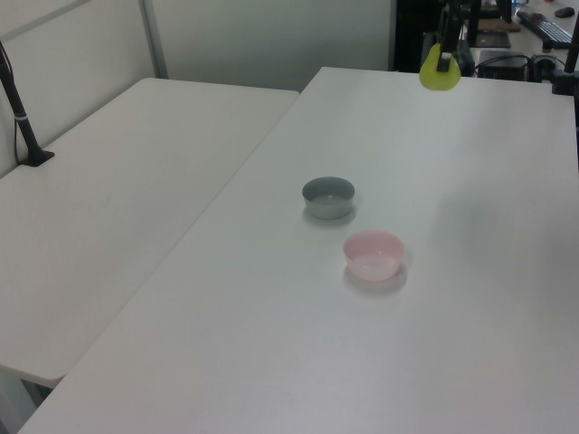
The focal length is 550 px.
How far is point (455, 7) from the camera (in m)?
1.005
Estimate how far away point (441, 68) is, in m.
1.058
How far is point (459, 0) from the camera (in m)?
0.998
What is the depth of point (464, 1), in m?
1.000
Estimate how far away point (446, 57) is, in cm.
104.8
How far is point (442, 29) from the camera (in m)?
1.035
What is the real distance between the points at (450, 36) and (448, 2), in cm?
6.3
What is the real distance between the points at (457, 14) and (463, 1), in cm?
2.3
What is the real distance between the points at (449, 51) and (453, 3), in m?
0.083
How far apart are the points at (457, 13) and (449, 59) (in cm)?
8.5
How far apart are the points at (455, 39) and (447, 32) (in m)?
0.021
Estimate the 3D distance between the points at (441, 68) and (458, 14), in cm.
10.0
